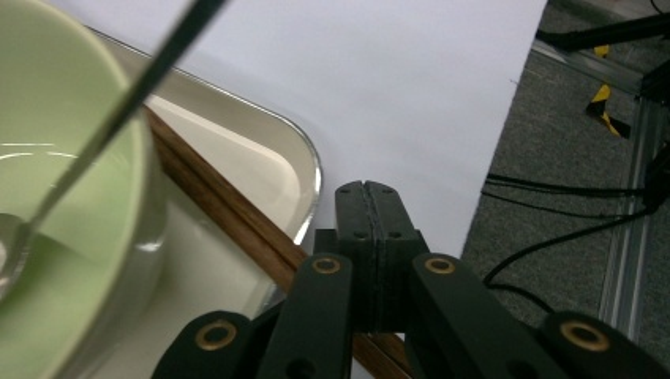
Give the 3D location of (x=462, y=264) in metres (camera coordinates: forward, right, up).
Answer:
(0.071, 0.027, -0.016)

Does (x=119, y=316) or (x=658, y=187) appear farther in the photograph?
(x=658, y=187)

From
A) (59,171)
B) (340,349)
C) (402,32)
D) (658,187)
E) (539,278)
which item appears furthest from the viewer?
(658,187)

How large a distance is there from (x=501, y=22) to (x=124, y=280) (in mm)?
214

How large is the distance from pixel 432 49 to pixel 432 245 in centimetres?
10.4

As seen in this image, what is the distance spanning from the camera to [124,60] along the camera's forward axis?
141 mm

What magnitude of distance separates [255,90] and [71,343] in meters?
0.125

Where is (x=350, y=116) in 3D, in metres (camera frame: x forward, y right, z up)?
(0.160, 0.008, 0.035)

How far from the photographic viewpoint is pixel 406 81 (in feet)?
0.559

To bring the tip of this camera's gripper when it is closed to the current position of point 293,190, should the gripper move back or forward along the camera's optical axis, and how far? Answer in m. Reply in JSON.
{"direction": "forward", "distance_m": 0.030}

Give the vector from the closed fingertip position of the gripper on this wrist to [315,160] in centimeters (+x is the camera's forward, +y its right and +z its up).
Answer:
(1.8, -1.6, 2.0)

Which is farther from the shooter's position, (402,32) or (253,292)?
(402,32)

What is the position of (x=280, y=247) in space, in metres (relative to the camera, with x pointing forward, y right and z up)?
(0.121, -0.019, -0.020)

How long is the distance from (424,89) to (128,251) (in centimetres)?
14.7

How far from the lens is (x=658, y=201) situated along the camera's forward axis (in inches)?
33.37

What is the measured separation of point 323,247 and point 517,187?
0.900 metres

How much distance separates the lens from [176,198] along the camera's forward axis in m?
0.137

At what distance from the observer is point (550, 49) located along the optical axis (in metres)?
0.997

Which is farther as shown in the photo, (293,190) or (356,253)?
(293,190)

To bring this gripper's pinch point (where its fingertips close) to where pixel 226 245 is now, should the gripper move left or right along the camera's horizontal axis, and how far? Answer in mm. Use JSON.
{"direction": "left", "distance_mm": 50}

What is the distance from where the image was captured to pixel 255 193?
141 millimetres

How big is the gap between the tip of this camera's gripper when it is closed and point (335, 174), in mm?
41

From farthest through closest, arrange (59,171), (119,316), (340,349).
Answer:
1. (59,171)
2. (119,316)
3. (340,349)

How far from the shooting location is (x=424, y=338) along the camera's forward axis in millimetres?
71

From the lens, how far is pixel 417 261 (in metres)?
0.073

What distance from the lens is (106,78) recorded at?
0.275 ft

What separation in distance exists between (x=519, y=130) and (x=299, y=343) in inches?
39.85
